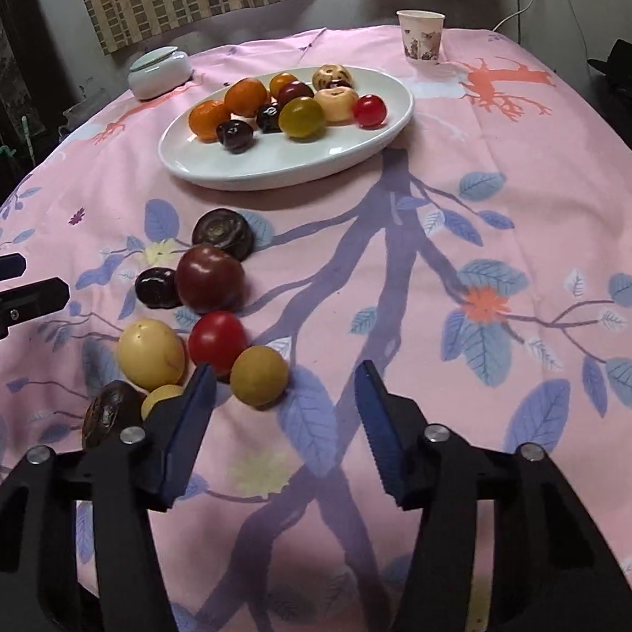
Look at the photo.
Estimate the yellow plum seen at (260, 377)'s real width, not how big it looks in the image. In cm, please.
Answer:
2.7 cm
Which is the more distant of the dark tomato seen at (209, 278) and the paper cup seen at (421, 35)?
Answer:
The paper cup sits farther back.
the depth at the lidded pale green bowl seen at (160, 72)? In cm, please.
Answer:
It's roughly 53.5 cm from the lens.
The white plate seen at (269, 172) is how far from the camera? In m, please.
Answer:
0.223 m.
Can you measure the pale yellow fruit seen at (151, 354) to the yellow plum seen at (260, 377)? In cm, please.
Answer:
Roughly 5.9 cm in a straight line.
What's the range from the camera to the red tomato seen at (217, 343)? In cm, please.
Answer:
Roughly 16.0 cm.
